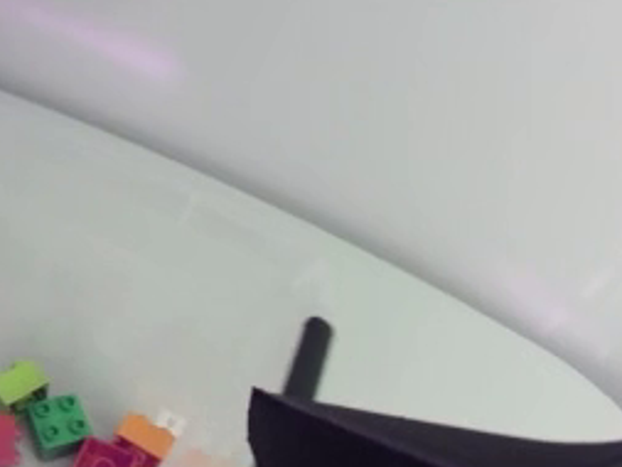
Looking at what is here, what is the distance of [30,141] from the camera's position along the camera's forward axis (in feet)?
0.748

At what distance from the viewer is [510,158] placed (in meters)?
0.494

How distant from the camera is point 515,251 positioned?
1.792 ft

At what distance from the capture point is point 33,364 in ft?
0.956

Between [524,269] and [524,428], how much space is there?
158 mm

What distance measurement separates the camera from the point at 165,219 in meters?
0.236

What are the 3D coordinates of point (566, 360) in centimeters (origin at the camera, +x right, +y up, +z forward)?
(31.5, -13.7, 60.7)

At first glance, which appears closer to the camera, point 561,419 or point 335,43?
point 335,43

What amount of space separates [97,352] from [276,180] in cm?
30.6

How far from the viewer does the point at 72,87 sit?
0.532m

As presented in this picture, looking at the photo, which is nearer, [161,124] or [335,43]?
[335,43]

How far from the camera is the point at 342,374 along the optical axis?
0.435m

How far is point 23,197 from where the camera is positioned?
242 mm

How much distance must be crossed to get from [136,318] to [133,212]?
0.061 metres

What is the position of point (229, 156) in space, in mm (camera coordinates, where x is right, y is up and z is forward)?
(-79, 77, 549)

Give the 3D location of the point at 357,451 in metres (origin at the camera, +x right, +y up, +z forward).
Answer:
(0.008, -0.030, 0.076)

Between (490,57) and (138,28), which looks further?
(138,28)

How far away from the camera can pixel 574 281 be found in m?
0.549

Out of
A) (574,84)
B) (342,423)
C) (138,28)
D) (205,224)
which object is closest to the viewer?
(342,423)

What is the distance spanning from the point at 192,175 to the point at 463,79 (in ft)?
0.906

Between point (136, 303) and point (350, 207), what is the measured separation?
326mm

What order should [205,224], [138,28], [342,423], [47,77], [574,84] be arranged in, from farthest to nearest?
[47,77] > [138,28] > [574,84] > [205,224] > [342,423]

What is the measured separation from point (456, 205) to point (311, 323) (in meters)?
0.364
